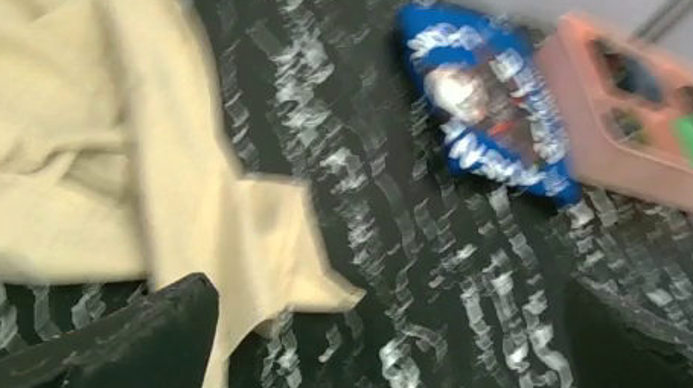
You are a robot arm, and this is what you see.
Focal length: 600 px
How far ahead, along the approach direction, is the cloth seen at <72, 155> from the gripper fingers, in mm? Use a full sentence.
Only counting the approach direction, the cloth seen at <72, 155> is forward of the fingertip plane by 210 millimeters.
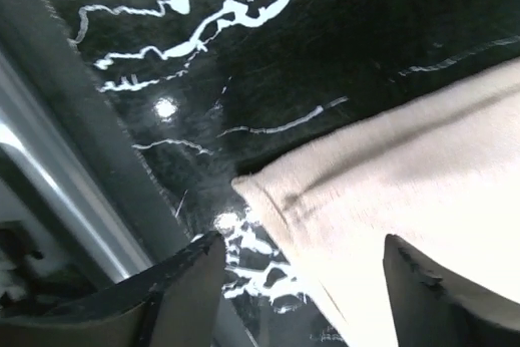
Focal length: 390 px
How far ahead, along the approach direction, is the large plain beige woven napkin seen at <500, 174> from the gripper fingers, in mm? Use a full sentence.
Only counting the approach direction, the large plain beige woven napkin seen at <500, 174> is forward of the fingertip plane by 38 millimeters.
